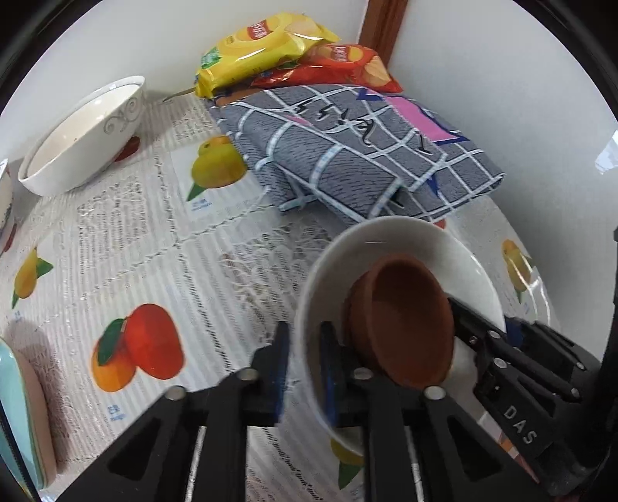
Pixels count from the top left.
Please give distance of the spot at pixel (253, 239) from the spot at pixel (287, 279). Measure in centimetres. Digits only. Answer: 3.8
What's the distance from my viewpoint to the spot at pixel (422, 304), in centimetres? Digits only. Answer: 12.2
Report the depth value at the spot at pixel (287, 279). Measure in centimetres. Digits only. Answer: 15.6
